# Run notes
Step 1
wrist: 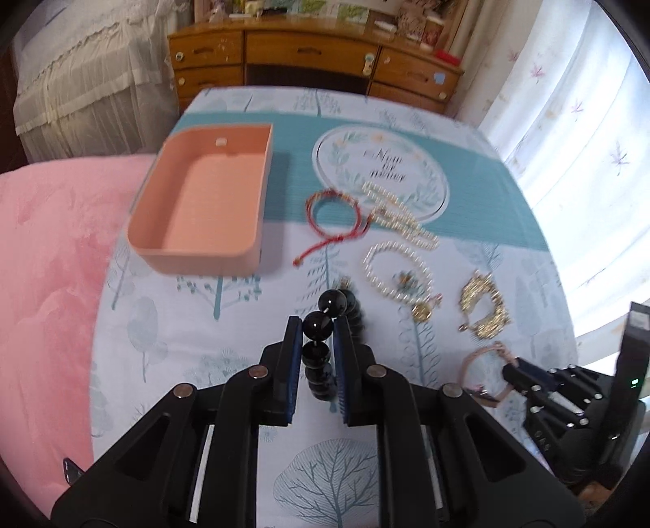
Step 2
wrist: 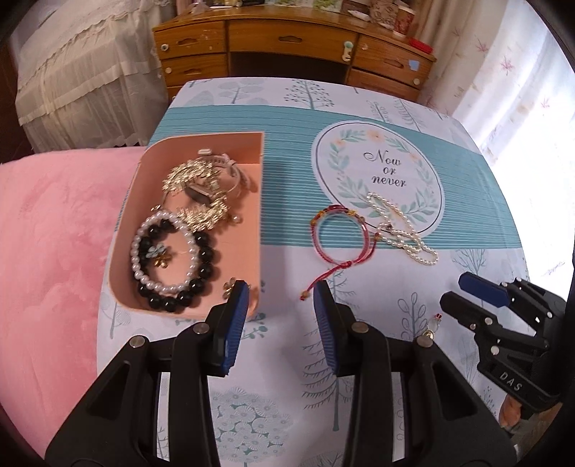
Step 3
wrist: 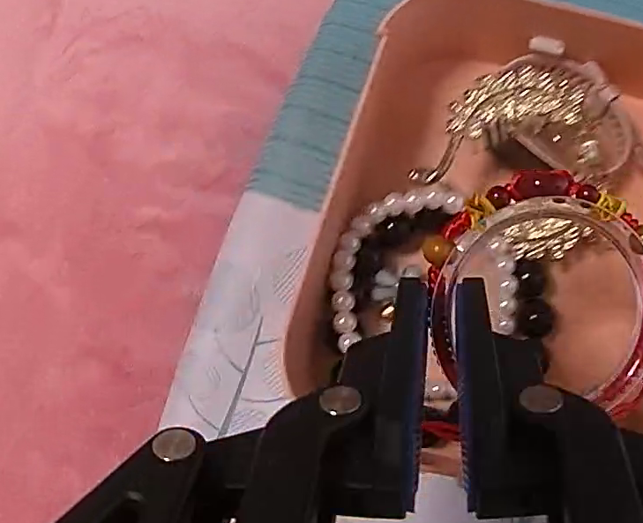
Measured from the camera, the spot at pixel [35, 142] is 16.7 in away.
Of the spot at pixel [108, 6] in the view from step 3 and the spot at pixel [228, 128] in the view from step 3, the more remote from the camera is the spot at pixel [108, 6] in the view from step 3.
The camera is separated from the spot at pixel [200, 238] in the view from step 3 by 14.7 in.
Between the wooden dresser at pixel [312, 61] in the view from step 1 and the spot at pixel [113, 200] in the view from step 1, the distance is 32.0 in.
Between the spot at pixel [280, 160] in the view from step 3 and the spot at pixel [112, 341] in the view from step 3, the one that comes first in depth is the spot at pixel [280, 160] in the view from step 3.
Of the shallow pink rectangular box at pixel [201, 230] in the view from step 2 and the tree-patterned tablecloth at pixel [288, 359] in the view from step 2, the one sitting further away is the shallow pink rectangular box.
